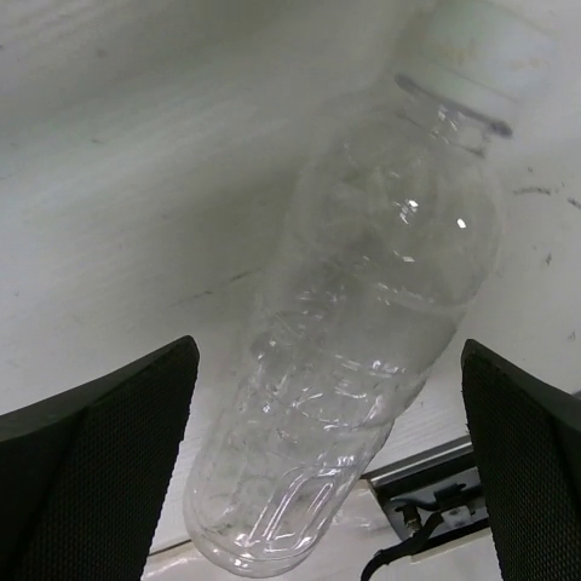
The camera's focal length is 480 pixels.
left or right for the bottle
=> Right
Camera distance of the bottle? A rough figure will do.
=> Approximately 17 centimeters
